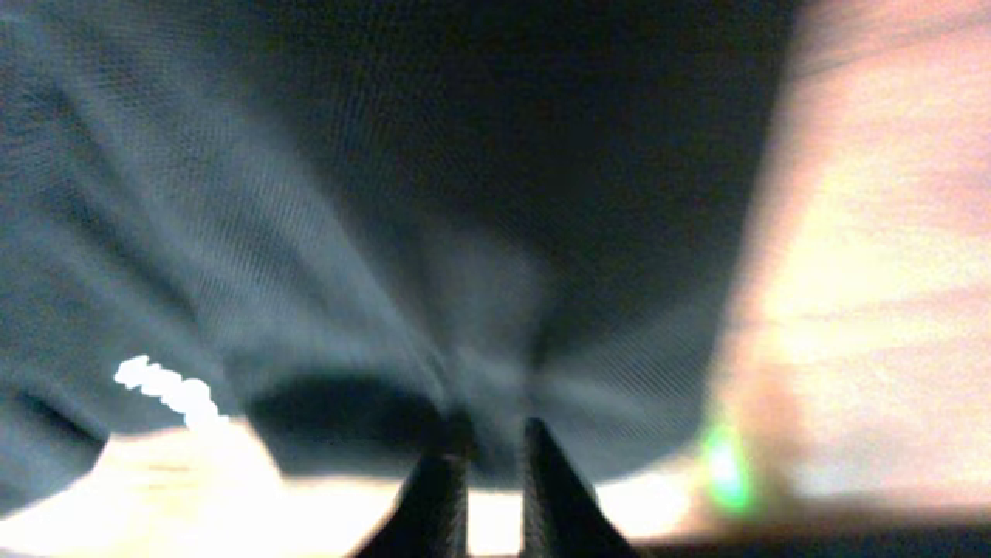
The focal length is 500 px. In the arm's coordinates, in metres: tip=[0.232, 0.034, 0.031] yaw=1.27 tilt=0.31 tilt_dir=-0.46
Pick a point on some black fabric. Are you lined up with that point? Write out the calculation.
Black fabric: at (377, 206)
Where the gripper would land: (501, 287)
Gap right in the image ≈ -0.030 m
Gap up in the image ≈ 0.022 m
Image right, in the arm's axes = (cos(yaw), sin(yaw)) = (cos(1.27), sin(1.27)) = (0.296, 0.955)
Image up, in the arm's axes = (-sin(yaw), cos(yaw)) = (-0.955, 0.296)
Move = gap right · image right + gap up · image up = -0.030 · (0.296, 0.955) + 0.022 · (-0.955, 0.296) = (-0.030, -0.022) m
Goal = tip + move = (0.232, 0.034) + (-0.030, -0.022) = (0.202, 0.012) m
Distance to move = √((-0.030)² + (-0.022)²) = 0.037 m
Lined up (within 0.02 m)? 0.037 ≥ 0.02, so no
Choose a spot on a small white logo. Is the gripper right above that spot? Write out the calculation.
Small white logo: at (183, 394)
Where the gripper would land: (501, 287)
Gap right in the image ≈ -0.116 m
Gap up in the image ≈ -0.066 m
Image right, in the arm's axes = (cos(yaw), sin(yaw)) = (cos(1.27), sin(1.27)) = (0.296, 0.955)
Image up, in the arm's axes = (-sin(yaw), cos(yaw)) = (-0.955, 0.296)
Move = gap right · image right + gap up · image up = -0.116 · (0.296, 0.955) + (-0.066) · (-0.955, 0.296) = (0.029, -0.130) m
Goal = tip + move = (0.232, 0.034) + (0.029, -0.130) = (0.261, -0.096) m
Distance to move = √(0.029² + (-0.130)²) = 0.133 m
Lined up (within 0.02 m)? 0.133 ≥ 0.02, so no
